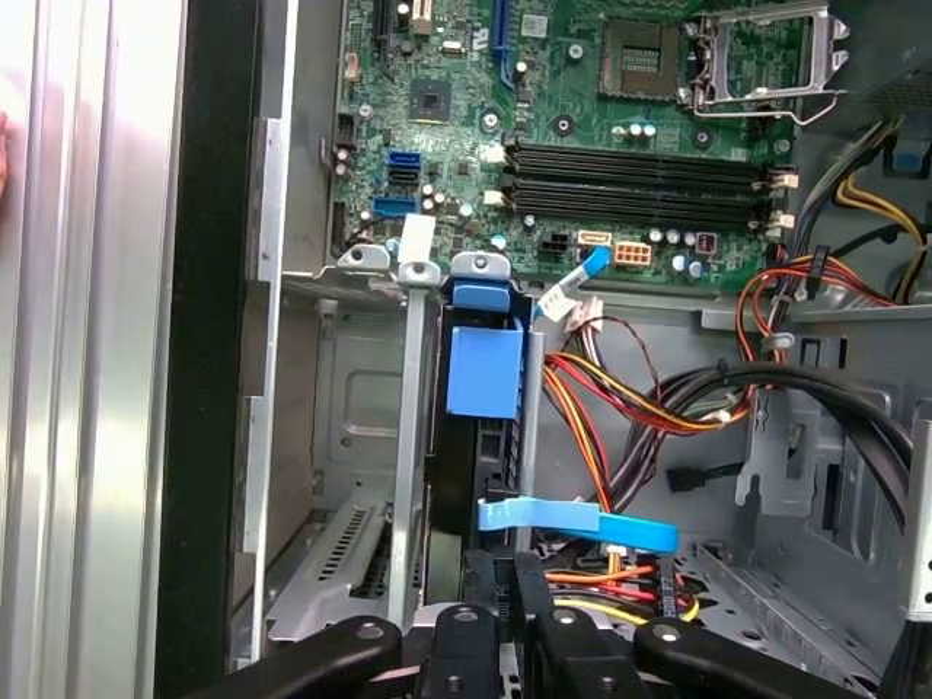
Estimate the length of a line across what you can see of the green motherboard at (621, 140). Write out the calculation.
Physical size ≈ 24.4 cm
Edge pixels: (337, 125), (791, 150)
Size in pixels = √((791 - 337)² + (150 - 125)²) = 455 px
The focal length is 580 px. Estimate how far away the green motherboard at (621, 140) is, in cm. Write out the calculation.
Distance from the camera = focal length · physical size / size in pixels = 580 · 24.4 / 455 = 31.1 cm
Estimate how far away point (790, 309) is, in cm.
29.8
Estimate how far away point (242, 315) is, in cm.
15.5
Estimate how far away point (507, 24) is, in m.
0.299
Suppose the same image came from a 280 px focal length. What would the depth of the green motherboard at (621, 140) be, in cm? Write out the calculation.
Distance from the camera = focal length · physical size / size in pixels = 280 · 24.4 / 455 = 15.0 cm
